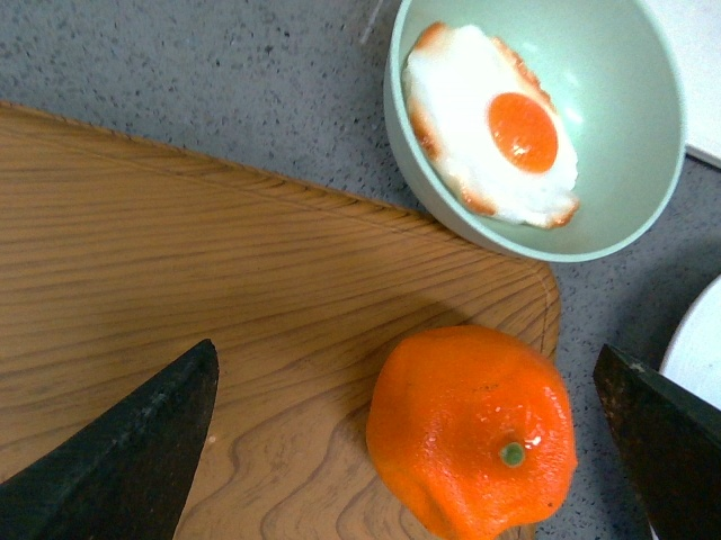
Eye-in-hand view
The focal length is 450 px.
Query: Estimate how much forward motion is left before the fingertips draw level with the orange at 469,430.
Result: 13mm
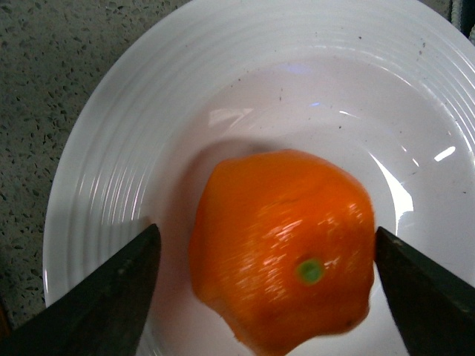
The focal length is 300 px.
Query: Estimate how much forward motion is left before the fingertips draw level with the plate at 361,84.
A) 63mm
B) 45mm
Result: A
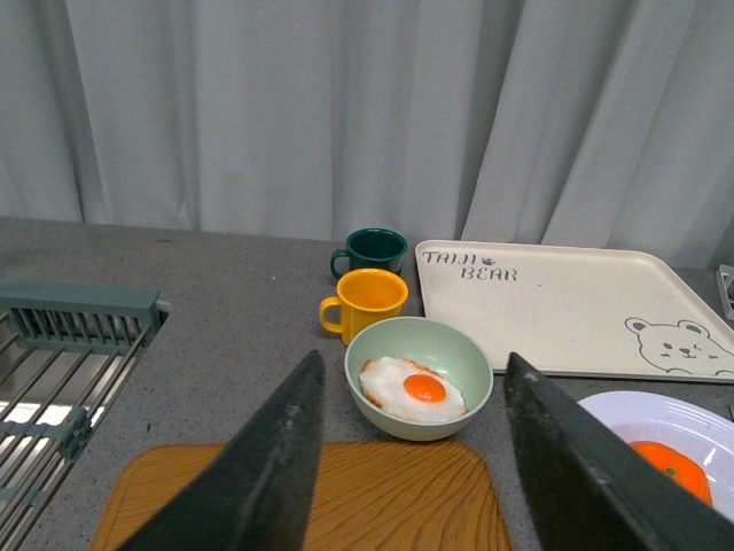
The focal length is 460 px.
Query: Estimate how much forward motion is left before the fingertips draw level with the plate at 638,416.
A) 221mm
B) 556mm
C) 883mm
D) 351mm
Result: A
